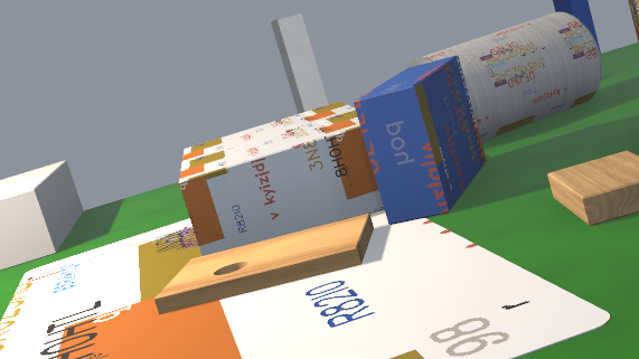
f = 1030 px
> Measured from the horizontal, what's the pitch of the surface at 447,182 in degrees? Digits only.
89
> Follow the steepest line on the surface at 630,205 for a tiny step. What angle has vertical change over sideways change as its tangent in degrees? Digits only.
90
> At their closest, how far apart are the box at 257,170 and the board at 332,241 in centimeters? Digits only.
1.2
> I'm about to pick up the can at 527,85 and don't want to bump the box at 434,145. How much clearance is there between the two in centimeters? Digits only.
3.3
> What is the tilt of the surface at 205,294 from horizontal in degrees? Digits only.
90
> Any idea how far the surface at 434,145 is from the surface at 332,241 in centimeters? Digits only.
7.3
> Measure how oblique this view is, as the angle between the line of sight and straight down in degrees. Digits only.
81
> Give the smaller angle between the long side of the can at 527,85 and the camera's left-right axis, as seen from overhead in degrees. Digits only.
25
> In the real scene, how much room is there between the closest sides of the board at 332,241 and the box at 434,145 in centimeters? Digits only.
0.8
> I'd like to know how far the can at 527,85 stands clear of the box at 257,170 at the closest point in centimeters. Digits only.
3.7
